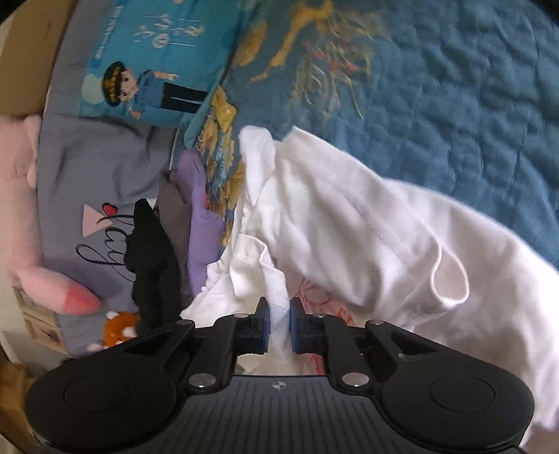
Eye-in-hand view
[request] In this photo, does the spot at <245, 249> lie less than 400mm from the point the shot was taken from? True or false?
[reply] True.
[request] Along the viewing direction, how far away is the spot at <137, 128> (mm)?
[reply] Roughly 501mm.
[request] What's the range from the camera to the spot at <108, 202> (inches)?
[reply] Roughly 22.3in.
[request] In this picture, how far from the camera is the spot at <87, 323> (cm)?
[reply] Roughly 72.3cm.
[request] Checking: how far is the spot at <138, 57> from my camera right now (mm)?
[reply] Roughly 340mm.
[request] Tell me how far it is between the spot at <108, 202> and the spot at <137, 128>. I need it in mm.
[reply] Roughly 208mm.
